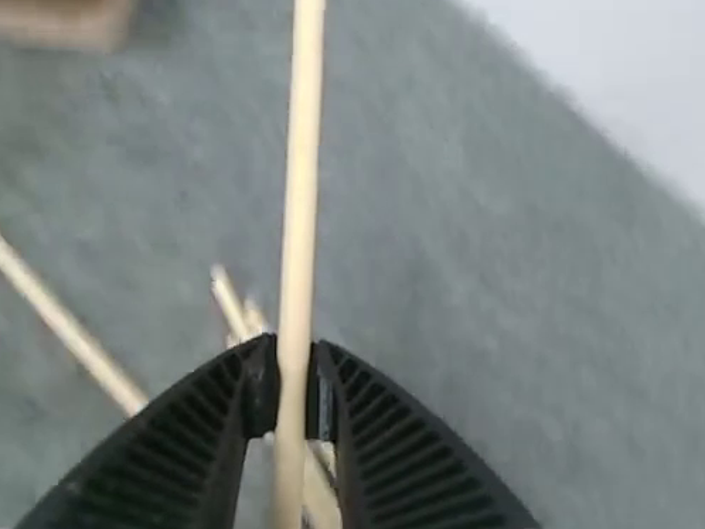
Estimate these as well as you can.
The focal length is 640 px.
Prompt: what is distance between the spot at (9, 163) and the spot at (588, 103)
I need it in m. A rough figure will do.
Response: 0.30

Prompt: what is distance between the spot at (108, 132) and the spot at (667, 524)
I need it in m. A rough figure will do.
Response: 0.29

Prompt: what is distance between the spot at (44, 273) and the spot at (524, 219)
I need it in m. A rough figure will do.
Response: 0.22

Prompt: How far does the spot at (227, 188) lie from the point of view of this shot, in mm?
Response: 264

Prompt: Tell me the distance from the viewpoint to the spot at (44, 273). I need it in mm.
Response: 226

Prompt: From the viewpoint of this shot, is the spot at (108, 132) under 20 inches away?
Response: Yes

